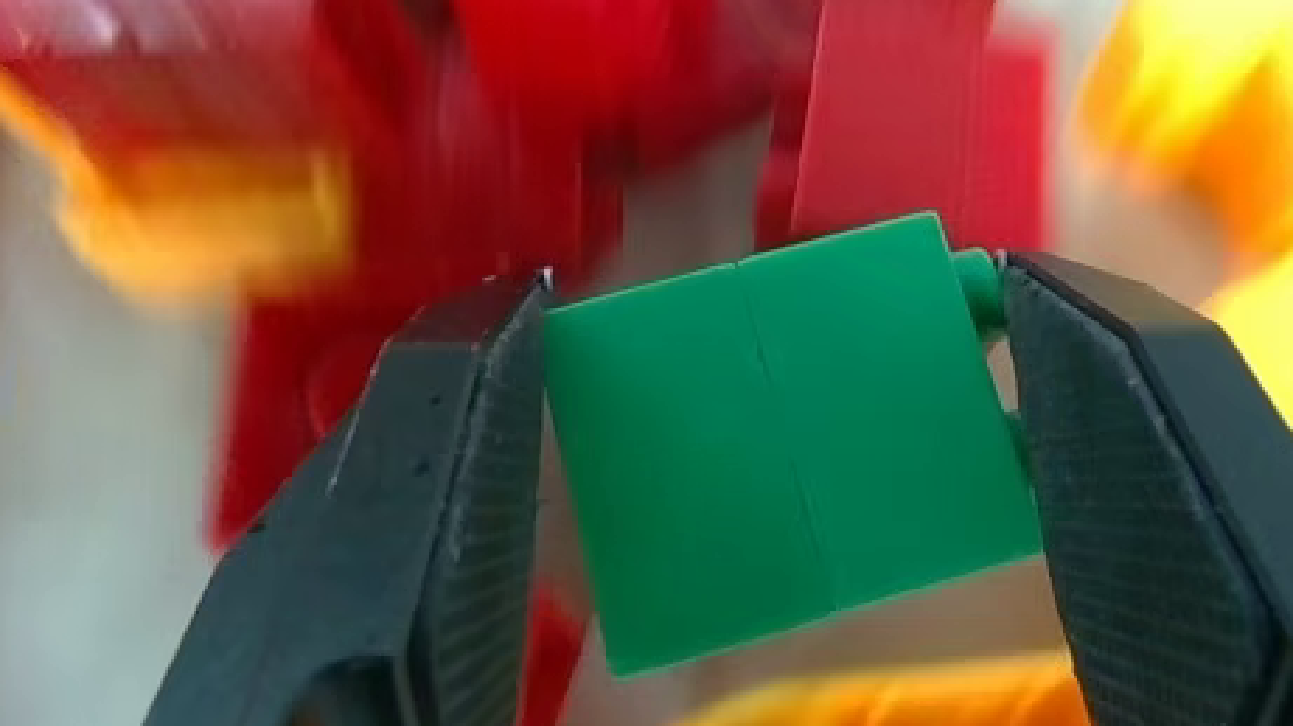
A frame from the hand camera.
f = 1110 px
width of the green block located at (783, 441) ... 39 millimetres
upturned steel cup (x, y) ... not in this picture
